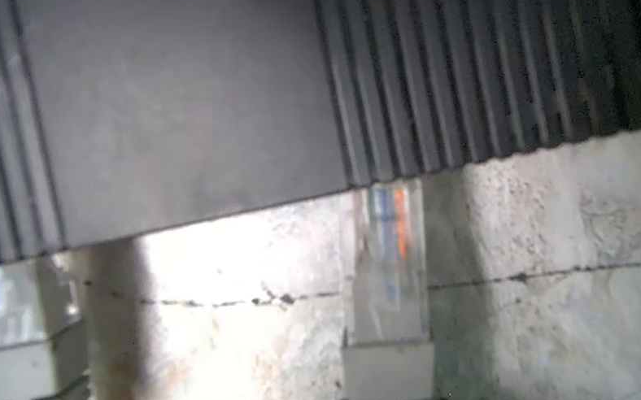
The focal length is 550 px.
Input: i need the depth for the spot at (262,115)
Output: 2.8 in
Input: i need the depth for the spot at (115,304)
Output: 4.3 in
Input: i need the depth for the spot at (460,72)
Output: 2.5 in
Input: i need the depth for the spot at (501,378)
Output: 3.9 in
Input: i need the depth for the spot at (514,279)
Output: 3.7 in
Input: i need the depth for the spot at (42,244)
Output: 3.1 in
